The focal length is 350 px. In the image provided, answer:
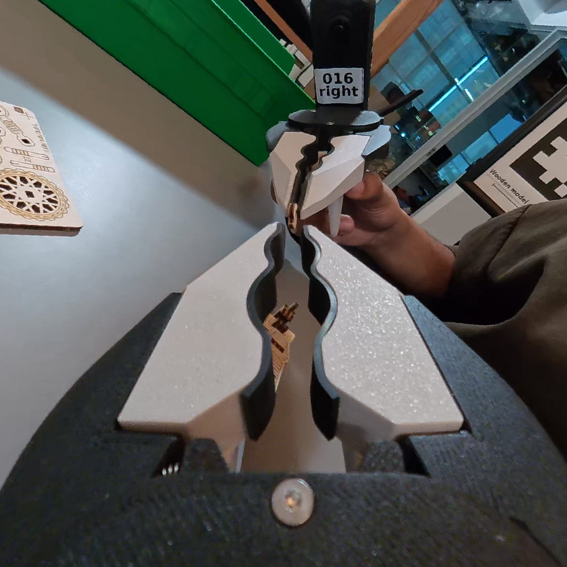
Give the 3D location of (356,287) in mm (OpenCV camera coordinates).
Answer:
(21, 0, 97)

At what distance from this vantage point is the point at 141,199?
240 mm

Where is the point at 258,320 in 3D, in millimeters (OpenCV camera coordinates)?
(-6, 9, 91)

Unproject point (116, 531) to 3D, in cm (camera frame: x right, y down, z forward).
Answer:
(-2.2, 3.3, 5.1)

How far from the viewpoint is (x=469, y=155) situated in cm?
445.0

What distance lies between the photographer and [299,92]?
1.167ft

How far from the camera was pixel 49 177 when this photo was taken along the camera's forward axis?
0.633 feet

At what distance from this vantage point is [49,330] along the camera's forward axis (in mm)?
151

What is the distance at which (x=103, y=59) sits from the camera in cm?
31.4

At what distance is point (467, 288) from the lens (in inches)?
14.69

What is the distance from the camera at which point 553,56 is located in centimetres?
334.2

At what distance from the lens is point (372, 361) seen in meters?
0.077
